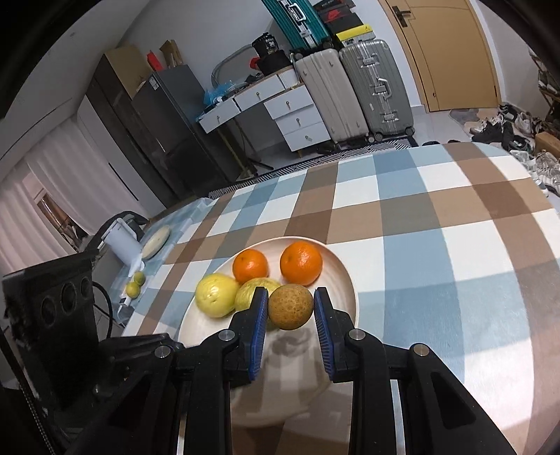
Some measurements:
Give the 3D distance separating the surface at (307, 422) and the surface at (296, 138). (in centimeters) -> ~171.2cm
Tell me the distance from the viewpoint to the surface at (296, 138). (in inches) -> ~60.7in
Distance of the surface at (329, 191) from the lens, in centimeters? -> ~31.9cm
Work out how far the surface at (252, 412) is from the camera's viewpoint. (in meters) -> ~0.131m
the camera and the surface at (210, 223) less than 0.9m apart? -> yes
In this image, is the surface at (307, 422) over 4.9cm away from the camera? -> yes
